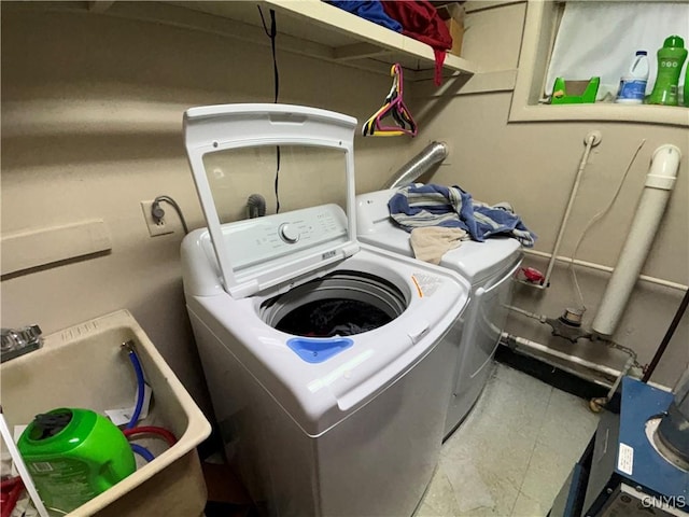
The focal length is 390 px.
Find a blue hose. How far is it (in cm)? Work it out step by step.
Pixel: (139, 388)
Edge pixels: (132, 348), (132, 427)
Span in pixels = 427 - 348 = 79 px
Actual span: about 24.5 cm
Distance = focal length * actual span / span in pixels = 390 * 24.5 / 79 = 120.9 cm
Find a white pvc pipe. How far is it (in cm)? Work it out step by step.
Pixel: (638, 239)
Edge pixels: (602, 334), (673, 147)
Span in pixels = sqrt((673 - 602)^2 + (334 - 147)^2) = 200 px
Actual span: about 87.2 cm
Distance = focal length * actual span / span in pixels = 390 * 87.2 / 200 = 170.0 cm
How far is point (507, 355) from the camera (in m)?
2.317
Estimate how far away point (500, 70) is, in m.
1.928
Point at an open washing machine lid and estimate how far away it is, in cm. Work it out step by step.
Pixel: (275, 233)
Edge pixels: (253, 103), (290, 278)
Span in pixels = sqrt((290 - 253)^2 + (278 - 103)^2) = 179 px
Actual span: about 55.9 cm
Distance = focal length * actual span / span in pixels = 390 * 55.9 / 179 = 121.8 cm
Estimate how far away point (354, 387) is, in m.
0.910
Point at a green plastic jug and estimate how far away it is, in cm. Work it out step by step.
Pixel: (74, 456)
Edge pixels: (19, 451), (134, 459)
Span in pixels = sqrt((134 - 19)^2 + (459 - 451)^2) = 115 px
Actual span: about 26.3 cm
Distance = focal length * actual span / span in pixels = 390 * 26.3 / 115 = 89.2 cm
